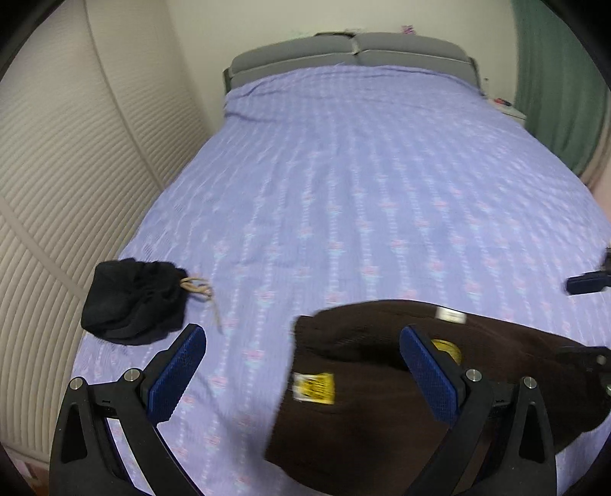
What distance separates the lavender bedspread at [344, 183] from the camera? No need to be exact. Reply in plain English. The distance from the camera to the lavender bedspread at [344, 183] is 46 centimeters.
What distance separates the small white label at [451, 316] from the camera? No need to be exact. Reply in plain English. The distance from the camera to the small white label at [451, 316] is 19 centimeters.
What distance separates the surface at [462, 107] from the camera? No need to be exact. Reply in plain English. The distance from the camera to the surface at [462, 107] is 74 centimeters.
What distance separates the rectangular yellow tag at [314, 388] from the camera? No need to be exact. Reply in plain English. The distance from the camera to the rectangular yellow tag at [314, 388] is 23 centimeters.
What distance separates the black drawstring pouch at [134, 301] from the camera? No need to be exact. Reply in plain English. The distance from the camera to the black drawstring pouch at [134, 301] is 30 centimeters.
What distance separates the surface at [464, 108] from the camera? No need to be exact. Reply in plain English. The distance from the camera to the surface at [464, 108] is 74 centimeters.
